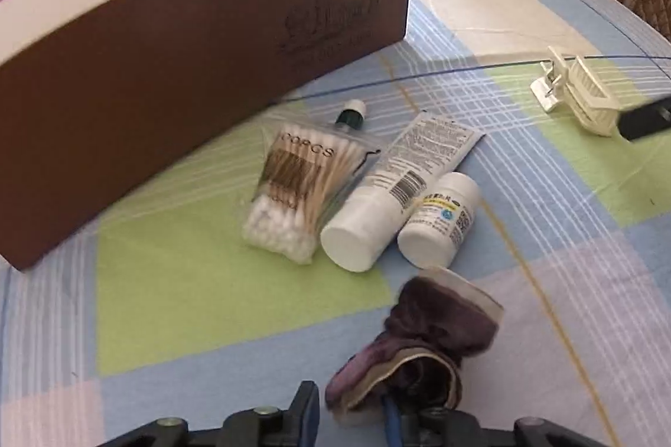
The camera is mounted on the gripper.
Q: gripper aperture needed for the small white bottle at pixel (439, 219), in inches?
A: 1.0
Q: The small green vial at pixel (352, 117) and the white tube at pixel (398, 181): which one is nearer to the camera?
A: white tube
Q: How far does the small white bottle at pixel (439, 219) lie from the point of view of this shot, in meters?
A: 0.198
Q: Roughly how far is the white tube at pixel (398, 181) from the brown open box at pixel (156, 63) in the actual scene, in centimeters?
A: 14.7
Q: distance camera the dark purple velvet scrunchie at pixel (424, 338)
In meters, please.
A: 0.137
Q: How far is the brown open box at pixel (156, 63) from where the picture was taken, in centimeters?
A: 20.0
